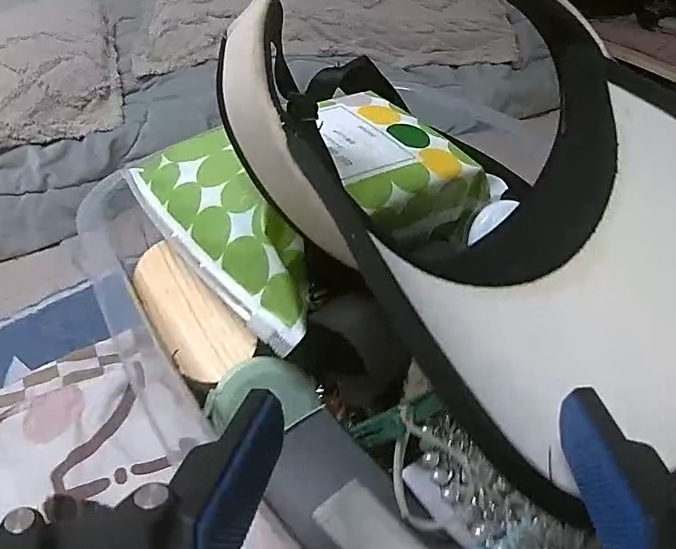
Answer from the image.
closer to viewer the green-dotted tissue pack seen at (230, 209) vs the sun visor seen at (582, 314): the sun visor
depth of the spot at pixel (47, 181): 20.3 in
depth at the spot at pixel (213, 355): 8.2 in
farther target (the spot at pixel (358, 198), the spot at pixel (369, 126)): the spot at pixel (369, 126)
the spot at pixel (659, 111) depth: 6.7 in
the green-dotted tissue pack seen at (230, 209) distance from the spot at pixel (358, 198): 2.3 in
